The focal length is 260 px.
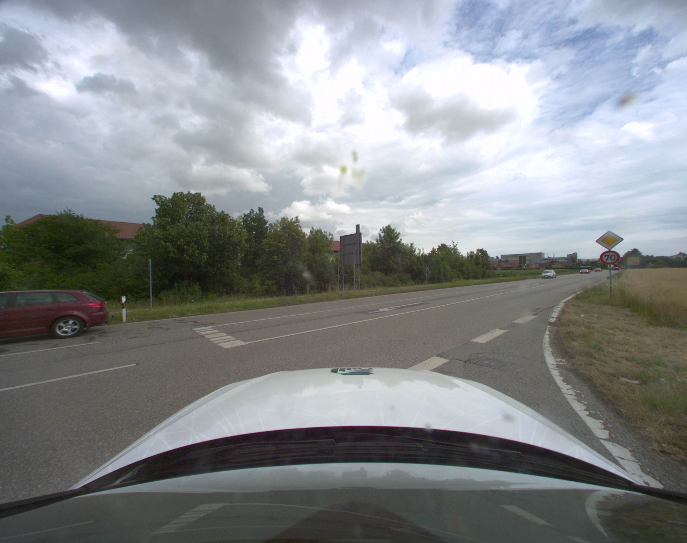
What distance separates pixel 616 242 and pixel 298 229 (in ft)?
69.0

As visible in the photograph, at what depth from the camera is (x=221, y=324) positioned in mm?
8996

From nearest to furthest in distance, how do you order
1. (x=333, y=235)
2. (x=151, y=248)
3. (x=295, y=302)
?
(x=295, y=302) < (x=151, y=248) < (x=333, y=235)

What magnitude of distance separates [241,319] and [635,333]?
1150 cm

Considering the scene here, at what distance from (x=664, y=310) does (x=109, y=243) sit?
3255 centimetres

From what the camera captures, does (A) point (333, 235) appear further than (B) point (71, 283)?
Yes

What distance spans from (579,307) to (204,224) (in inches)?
854

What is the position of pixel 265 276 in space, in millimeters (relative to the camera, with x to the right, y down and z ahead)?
(-7932, 639, 24740)

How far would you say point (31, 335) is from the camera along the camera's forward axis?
6982 mm

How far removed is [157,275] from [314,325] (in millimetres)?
15545

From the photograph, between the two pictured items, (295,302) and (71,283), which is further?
(71,283)

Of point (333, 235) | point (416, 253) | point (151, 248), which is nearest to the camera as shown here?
point (151, 248)

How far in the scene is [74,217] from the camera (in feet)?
63.8

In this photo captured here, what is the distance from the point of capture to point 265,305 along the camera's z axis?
1411 cm

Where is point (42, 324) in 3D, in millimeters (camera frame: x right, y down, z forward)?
(-8461, 1504, 7117)

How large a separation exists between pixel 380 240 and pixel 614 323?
29.2 metres

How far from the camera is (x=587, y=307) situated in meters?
9.75

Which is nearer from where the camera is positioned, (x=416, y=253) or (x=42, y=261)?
(x=42, y=261)

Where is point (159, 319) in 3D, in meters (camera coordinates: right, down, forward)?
(-7.88, 2.02, 10.74)

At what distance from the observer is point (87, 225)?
20179 mm

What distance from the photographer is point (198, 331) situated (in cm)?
781

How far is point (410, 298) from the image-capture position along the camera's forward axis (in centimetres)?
1601

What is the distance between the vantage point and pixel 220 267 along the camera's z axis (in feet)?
66.6
